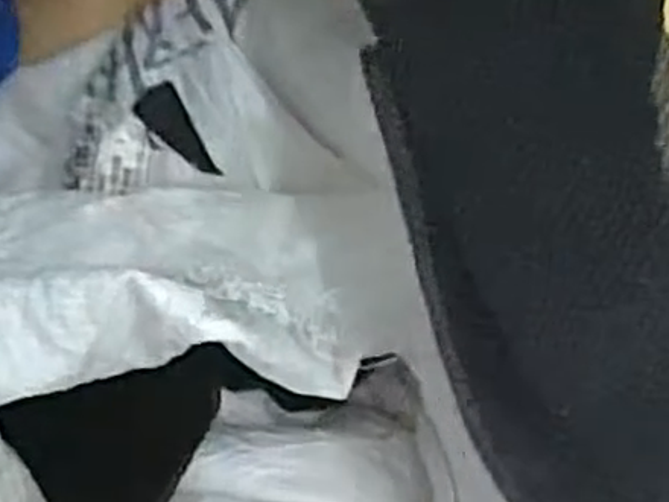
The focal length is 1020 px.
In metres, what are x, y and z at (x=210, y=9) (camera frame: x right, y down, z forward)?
(-0.064, -0.127, 0.540)

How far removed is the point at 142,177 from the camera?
21.20 inches

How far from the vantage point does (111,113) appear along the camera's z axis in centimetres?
53.8

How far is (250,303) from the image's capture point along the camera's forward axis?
1.563 ft

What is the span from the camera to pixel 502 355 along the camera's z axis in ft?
1.218

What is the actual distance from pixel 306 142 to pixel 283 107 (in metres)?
0.022

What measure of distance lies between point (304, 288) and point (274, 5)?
156 millimetres

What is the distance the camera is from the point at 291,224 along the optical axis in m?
0.519

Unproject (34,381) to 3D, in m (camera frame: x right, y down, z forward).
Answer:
(-0.125, 0.055, 0.433)

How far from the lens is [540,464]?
0.367 meters

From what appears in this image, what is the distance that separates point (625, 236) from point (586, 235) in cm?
1.4

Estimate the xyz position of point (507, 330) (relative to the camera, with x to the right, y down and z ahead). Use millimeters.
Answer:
(64, 29, 370)

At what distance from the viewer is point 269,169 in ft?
1.769

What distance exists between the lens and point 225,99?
534mm

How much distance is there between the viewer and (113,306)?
1.472 feet
